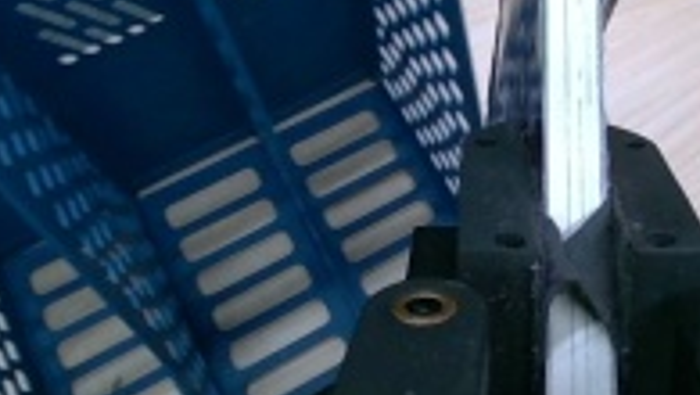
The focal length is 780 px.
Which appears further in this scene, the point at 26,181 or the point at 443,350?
the point at 26,181

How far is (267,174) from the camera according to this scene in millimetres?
499

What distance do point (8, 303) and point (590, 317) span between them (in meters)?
0.451

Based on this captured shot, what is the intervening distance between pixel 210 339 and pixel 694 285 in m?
0.411

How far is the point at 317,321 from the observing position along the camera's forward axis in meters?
0.461

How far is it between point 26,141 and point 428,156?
0.742ft

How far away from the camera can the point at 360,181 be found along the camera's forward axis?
491mm

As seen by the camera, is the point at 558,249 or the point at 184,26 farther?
the point at 184,26

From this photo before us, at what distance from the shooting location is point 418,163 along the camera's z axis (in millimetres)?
490

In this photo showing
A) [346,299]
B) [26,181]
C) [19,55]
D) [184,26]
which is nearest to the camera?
[26,181]

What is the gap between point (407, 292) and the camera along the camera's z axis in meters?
0.077

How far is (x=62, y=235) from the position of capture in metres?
0.303

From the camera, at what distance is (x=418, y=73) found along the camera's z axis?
403mm

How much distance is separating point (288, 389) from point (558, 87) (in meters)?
0.382

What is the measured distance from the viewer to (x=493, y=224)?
3.35 inches

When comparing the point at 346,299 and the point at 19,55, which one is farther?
the point at 346,299

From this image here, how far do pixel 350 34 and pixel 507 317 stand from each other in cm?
40.1

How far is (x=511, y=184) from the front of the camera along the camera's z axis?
9.3cm

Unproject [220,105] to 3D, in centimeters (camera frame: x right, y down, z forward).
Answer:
(-7.3, -5.4, 46.8)

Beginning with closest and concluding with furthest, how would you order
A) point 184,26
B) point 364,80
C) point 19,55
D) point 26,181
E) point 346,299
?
point 26,181 → point 19,55 → point 184,26 → point 346,299 → point 364,80

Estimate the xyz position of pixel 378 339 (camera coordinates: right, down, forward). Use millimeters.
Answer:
(3, 13, 71)

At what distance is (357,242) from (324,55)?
0.375ft

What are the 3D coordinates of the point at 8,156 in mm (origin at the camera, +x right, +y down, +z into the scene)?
(-114, -15, 288)
